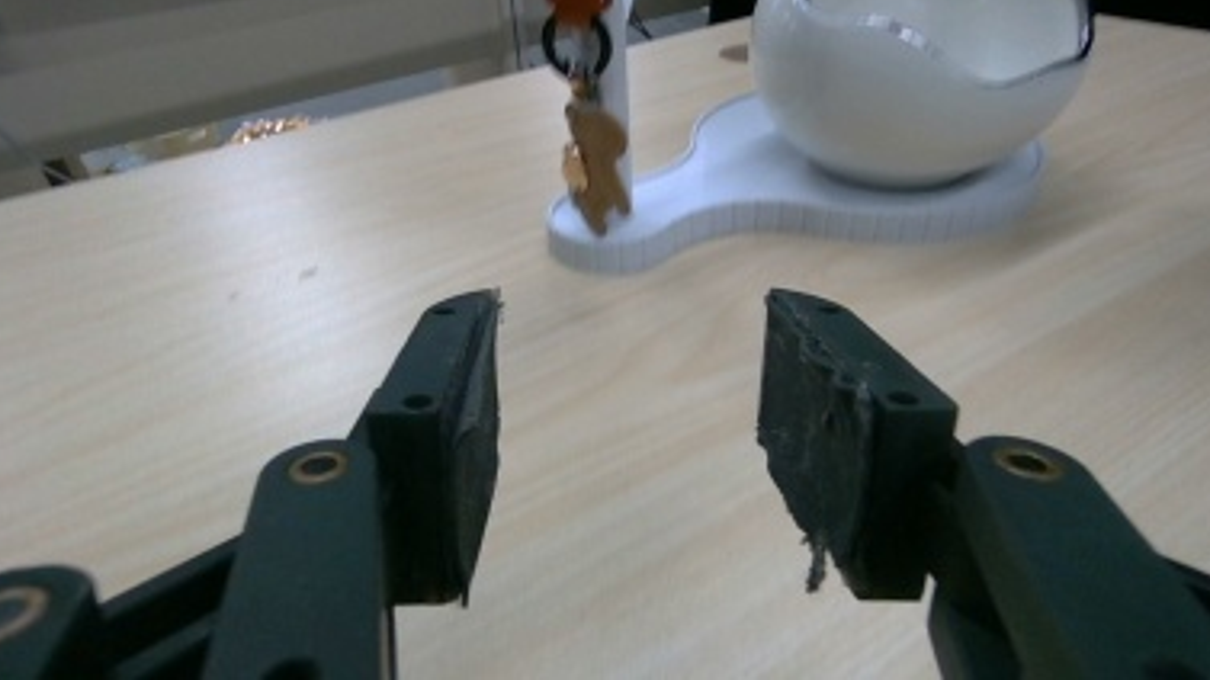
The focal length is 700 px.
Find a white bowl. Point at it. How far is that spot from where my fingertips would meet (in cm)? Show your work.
Where the fingertips would meet: pixel (637, 341), depth ≈ 11.4 cm
White bowl: pixel (855, 62), depth ≈ 26.2 cm
Ahead = object depth − fingertip depth = 26.2 − 11.4 = 14.8 cm
Right of the fingertips ≈ 9.5 cm
Down from the fingertips ≈ -9.6 cm
Distance = √(ahead² + right² + down²) = √(14.8² + 9.5² + (-9.6)²) = 20.0 cm
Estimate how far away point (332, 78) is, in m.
1.616
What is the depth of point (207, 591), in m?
0.063
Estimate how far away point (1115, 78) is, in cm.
43.3
